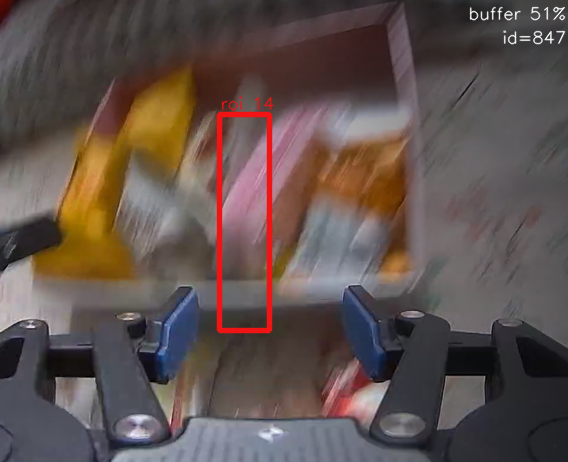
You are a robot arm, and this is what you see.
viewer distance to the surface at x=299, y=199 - 21 centimeters
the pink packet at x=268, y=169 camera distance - 22 centimeters
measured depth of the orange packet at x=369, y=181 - 22 centimeters
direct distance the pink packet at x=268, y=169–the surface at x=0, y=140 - 41 centimeters
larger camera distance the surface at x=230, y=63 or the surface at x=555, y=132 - the surface at x=230, y=63
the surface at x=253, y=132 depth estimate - 25 centimeters
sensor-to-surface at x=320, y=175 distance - 22 centimeters
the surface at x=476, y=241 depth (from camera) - 22 centimeters
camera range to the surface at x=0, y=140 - 45 centimeters
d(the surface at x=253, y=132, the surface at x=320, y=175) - 5 centimeters
